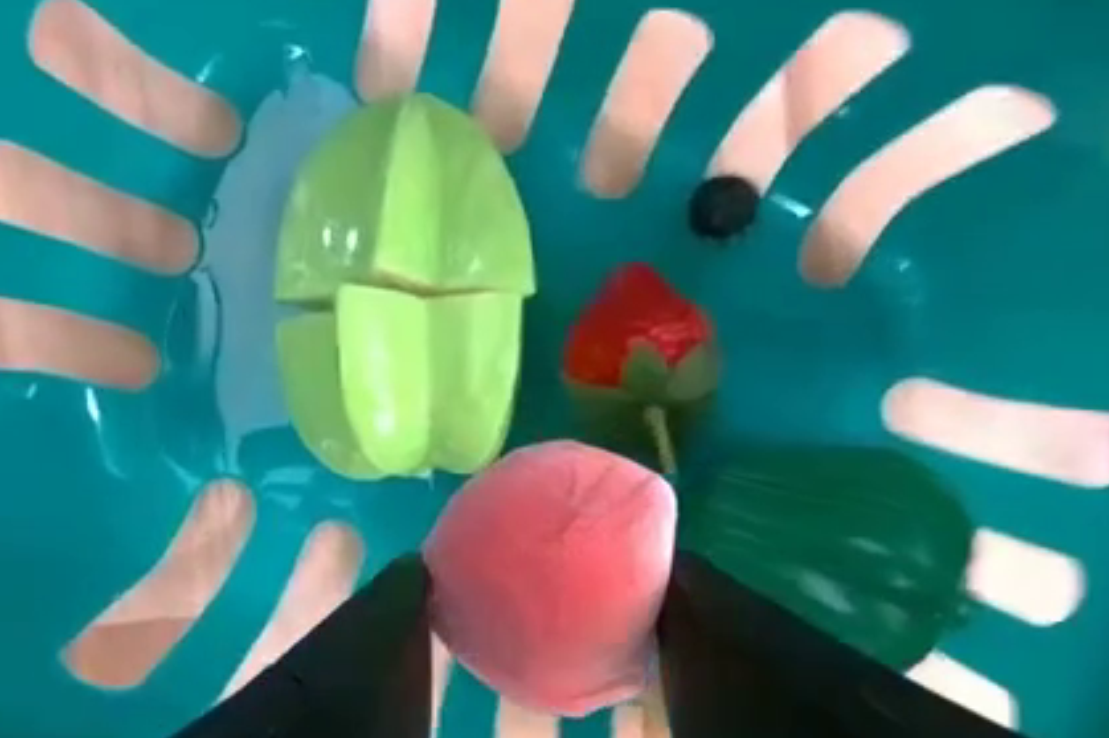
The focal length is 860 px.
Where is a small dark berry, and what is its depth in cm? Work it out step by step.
Location: (723, 210)
Edges: (689, 207), (758, 207)
Size in the image = 758 - 689 = 69 px
Actual size ≈ 1.4 cm
Distance = focal length * actual size / size in the image = 860 * 1.4 / 69 = 17.4 cm
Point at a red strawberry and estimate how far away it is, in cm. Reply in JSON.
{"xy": [641, 339], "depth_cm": 16.1}
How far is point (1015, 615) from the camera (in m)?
0.158
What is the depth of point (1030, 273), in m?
0.154
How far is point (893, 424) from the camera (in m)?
0.189
